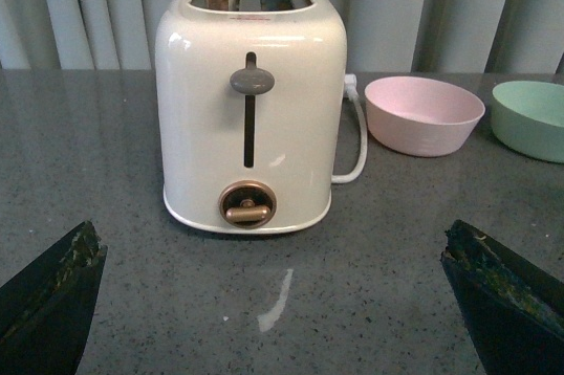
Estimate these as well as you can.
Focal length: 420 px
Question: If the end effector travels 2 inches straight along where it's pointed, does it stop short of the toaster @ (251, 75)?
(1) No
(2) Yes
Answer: 2

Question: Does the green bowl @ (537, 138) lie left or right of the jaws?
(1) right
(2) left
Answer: 1

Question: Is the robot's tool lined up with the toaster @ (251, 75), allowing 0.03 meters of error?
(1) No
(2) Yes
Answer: 2

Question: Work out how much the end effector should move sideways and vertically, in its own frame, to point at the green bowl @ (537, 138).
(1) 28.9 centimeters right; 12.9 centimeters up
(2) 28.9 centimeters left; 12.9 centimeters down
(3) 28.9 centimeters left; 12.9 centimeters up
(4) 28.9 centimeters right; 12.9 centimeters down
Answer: 4

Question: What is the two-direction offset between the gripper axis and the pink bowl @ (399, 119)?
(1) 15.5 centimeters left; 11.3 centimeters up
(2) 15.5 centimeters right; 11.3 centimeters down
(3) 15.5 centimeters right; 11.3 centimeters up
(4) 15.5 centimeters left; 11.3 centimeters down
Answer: 2

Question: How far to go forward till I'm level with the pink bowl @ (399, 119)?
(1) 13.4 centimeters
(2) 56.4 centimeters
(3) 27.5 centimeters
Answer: 3

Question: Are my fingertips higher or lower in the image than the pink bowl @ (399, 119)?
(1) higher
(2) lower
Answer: 2

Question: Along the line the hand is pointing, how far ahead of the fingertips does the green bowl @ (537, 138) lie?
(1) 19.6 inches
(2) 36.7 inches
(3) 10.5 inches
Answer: 3

